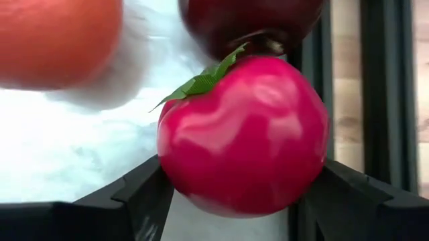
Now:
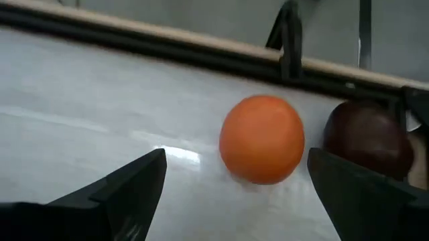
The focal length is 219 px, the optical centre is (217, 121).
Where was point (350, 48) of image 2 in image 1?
out of view
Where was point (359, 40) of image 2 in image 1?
out of view
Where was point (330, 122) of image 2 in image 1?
out of view
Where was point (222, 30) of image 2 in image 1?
out of view
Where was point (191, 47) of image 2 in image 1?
out of view
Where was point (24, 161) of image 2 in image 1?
out of view
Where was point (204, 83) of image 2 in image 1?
out of view
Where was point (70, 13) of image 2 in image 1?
out of view
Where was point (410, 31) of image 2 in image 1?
out of view
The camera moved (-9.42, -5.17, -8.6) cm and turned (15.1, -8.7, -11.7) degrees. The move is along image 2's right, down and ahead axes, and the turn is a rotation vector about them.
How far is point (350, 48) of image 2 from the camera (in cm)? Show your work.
In image 1: out of view, so can't triangulate
Estimated depth ≈ 127.0 cm
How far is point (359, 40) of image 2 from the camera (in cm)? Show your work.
In image 1: out of view, so can't triangulate
Estimated depth ≈ 129.1 cm
